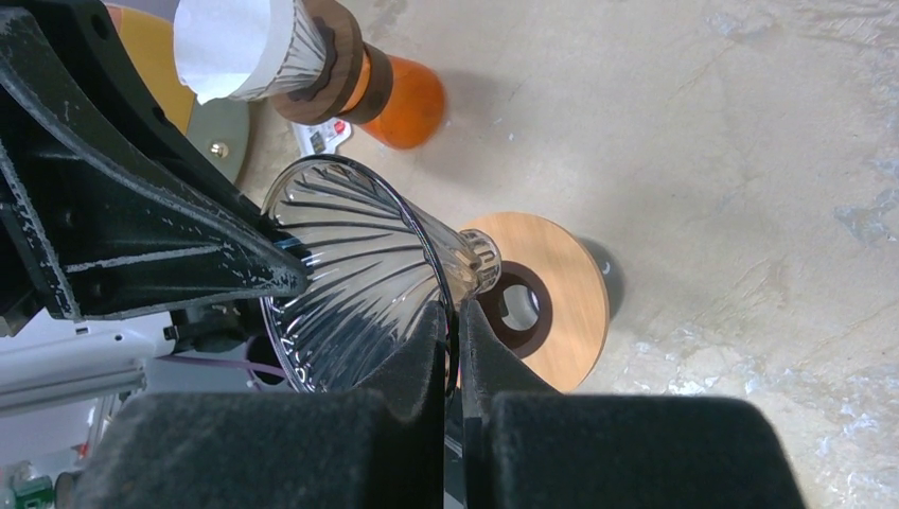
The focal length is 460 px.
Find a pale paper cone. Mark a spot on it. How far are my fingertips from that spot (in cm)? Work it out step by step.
Where the fingertips would meet: pixel (453, 309), depth ≈ 15.0 cm
Pale paper cone: pixel (228, 48), depth ≈ 29.2 cm
Forward = object depth − fingertip depth = 29.2 − 15.0 = 14.2 cm
Right of the fingertips ≈ -14.6 cm
Down from the fingertips ≈ -15.2 cm
Straight-line distance = √(forward² + right² + down²) = √(14.2² + (-14.6)² + (-15.2)²) = 25.4 cm
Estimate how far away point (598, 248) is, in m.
0.392
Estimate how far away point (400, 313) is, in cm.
19.9
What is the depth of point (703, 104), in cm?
35.1
